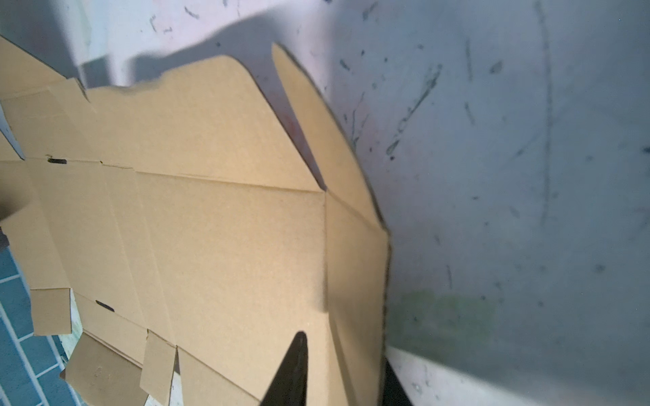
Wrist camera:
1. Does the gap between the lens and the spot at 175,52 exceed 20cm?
No
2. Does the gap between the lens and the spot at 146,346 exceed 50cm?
No
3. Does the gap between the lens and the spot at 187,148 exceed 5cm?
Yes
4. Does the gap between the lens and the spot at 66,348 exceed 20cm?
Yes
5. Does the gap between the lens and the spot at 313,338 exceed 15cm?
No
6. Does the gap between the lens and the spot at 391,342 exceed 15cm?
No
